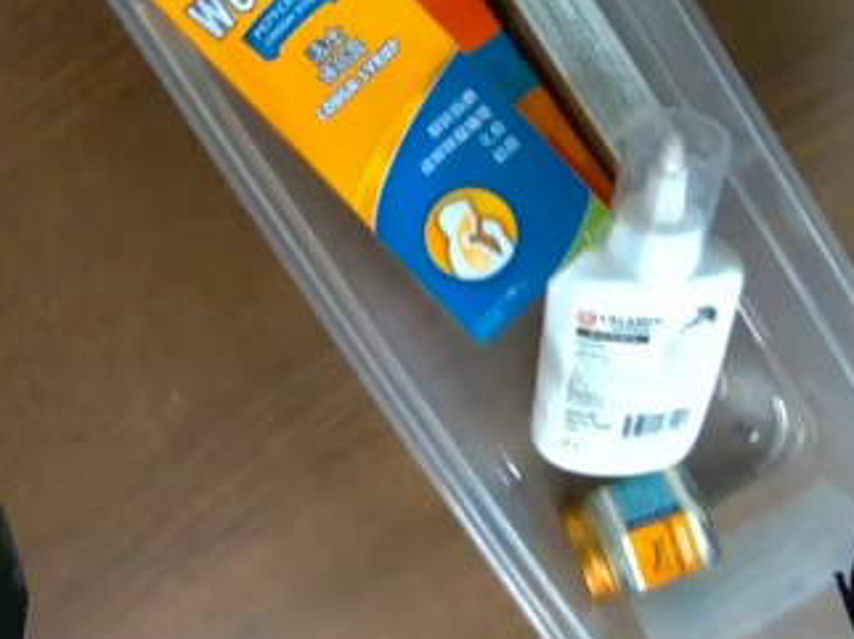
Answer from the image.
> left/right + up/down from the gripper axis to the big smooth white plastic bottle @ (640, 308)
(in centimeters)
right 6.1cm and down 6.4cm
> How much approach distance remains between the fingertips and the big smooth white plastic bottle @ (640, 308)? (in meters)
about 0.162m
